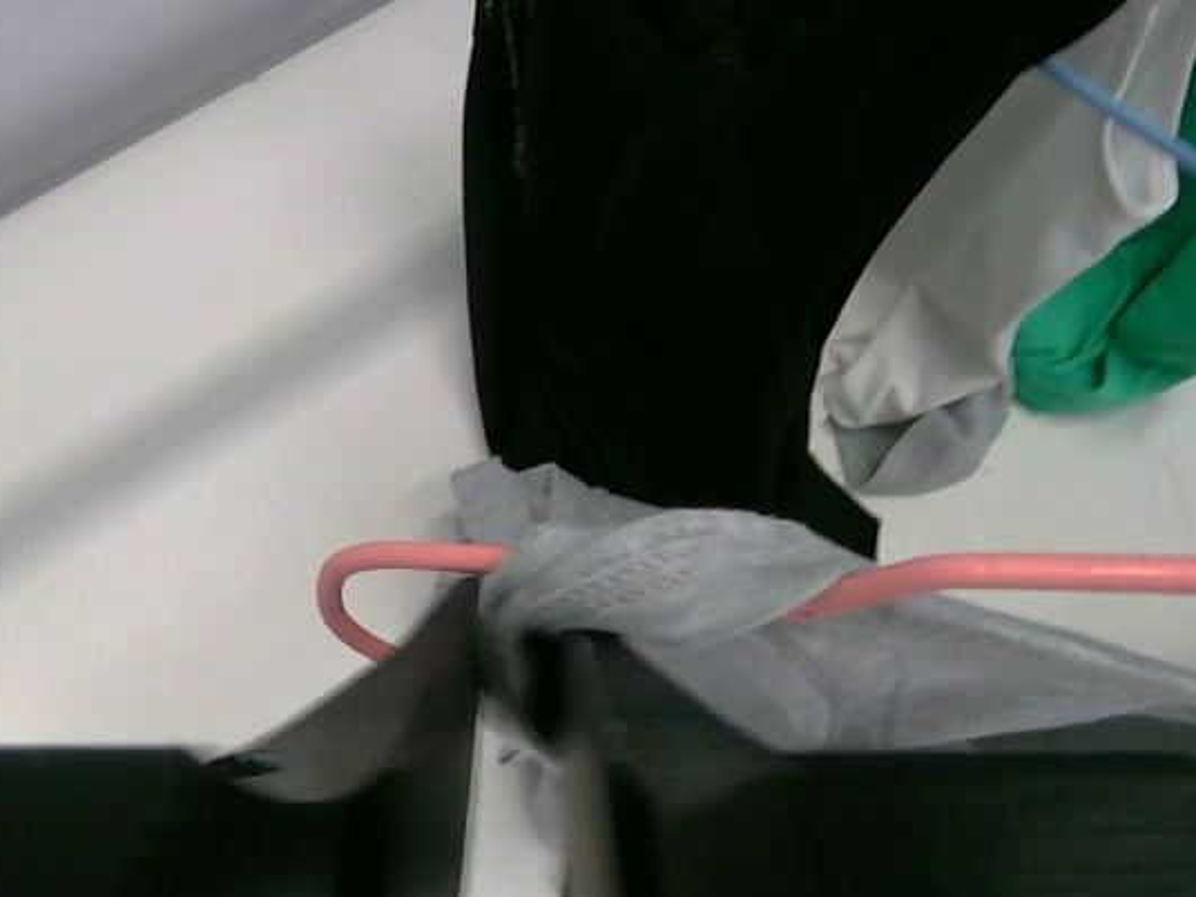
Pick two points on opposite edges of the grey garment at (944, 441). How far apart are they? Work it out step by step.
True size: about 9.3 cm
Opposite edges: (841, 467), (1004, 427)
Size in pixels = sqrt((1004 - 841)^2 + (467 - 427)^2) = 168 px
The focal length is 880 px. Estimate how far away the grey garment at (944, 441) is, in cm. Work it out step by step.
Depth = focal length * true size / size in pixels = 880 * 9.3 / 168 = 48.7 cm
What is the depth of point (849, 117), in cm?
26.4
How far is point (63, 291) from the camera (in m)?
0.560
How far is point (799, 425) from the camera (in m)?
0.393
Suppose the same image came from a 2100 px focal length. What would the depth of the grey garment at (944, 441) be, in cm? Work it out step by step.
Depth = focal length * true size / size in pixels = 2100 * 9.3 / 168 = 116.2 cm
